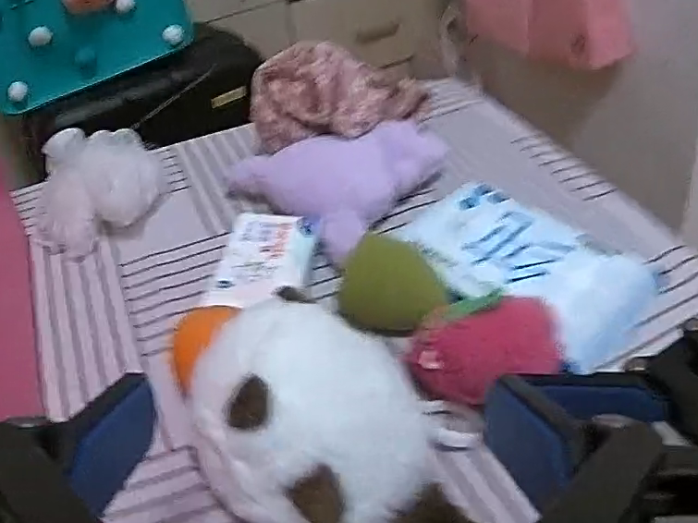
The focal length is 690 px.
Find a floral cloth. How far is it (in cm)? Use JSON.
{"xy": [331, 94], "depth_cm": 37.1}
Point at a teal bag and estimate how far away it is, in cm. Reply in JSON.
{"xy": [72, 6], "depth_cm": 78.8}
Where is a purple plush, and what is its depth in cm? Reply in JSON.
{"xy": [340, 177], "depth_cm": 35.2}
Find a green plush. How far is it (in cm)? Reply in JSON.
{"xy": [391, 284], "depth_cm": 28.9}
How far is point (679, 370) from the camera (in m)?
0.180
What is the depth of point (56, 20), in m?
0.815
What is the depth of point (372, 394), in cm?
20.1
